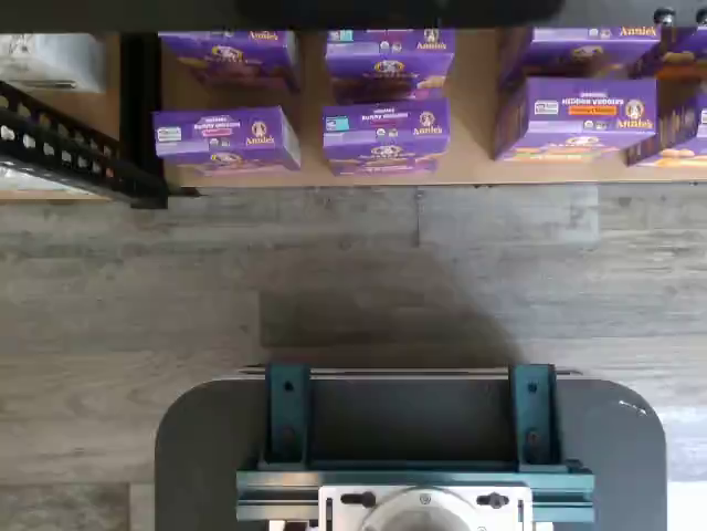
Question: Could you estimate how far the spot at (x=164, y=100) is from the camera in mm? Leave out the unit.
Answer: 927

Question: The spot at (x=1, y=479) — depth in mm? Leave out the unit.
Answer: 1031

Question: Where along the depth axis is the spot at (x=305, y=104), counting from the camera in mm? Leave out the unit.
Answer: 923

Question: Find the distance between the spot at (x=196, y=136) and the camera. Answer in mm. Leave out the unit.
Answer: 724

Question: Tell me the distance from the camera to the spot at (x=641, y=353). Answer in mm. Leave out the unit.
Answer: 996

